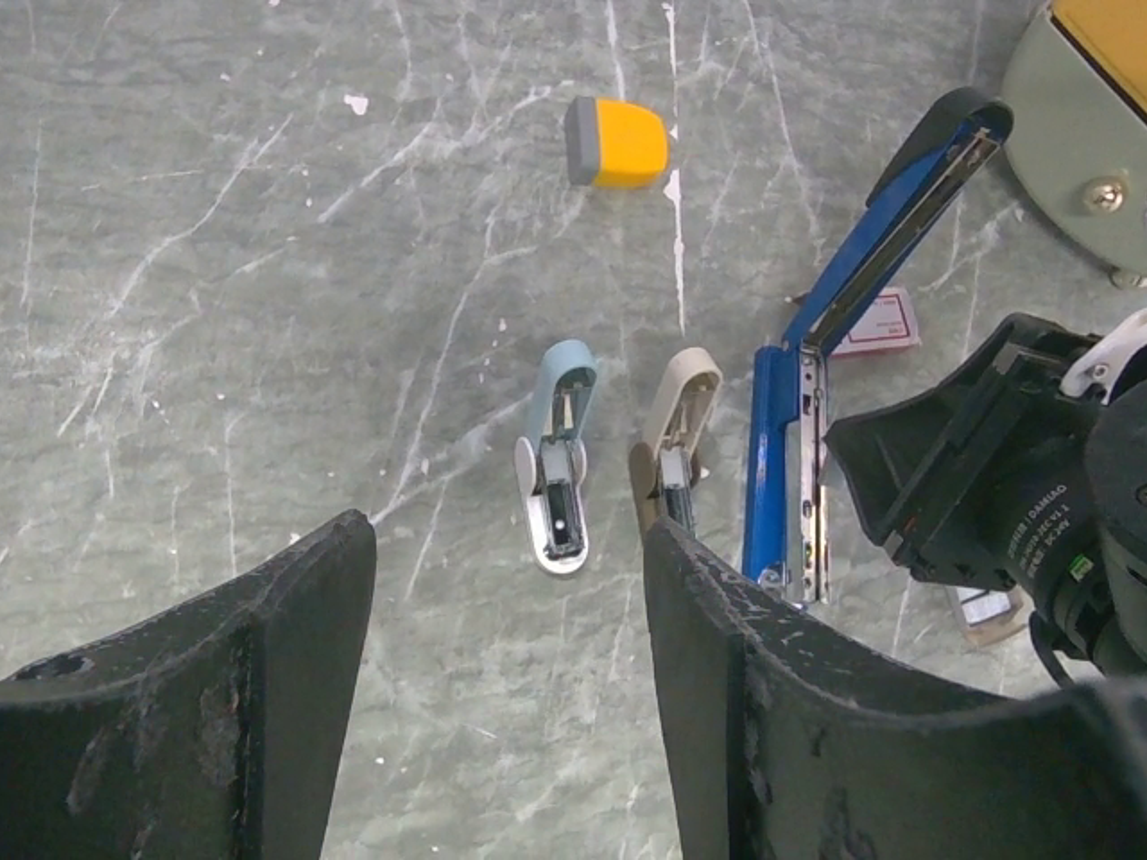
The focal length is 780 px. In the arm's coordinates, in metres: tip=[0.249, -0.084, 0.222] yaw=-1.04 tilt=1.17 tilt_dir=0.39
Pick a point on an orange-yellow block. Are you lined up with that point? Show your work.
Orange-yellow block: at (617, 133)
Spot straight below the gripper: (377, 589)
Gap right in the image ~ 0.106 m
Gap up in the image ~ 0.239 m
Image right, in the arm's axes = (cos(yaw), sin(yaw)) = (cos(-1.04), sin(-1.04)) = (0.506, -0.862)
Image up, in the arm's axes = (-sin(yaw), cos(yaw)) = (0.862, 0.506)
Move = gap right * image right + gap up * image up = 0.106 * (0.506, -0.862) + 0.239 * (0.862, 0.506) = (0.260, 0.030) m
New position = tip + move = (0.249, -0.084) + (0.260, 0.030) = (0.509, -0.054) m
Length of the move = sqrt(0.260**2 + 0.030**2) = 0.262 m
Lined up (within 0.02 m)? 0.262 >= 0.02, so no
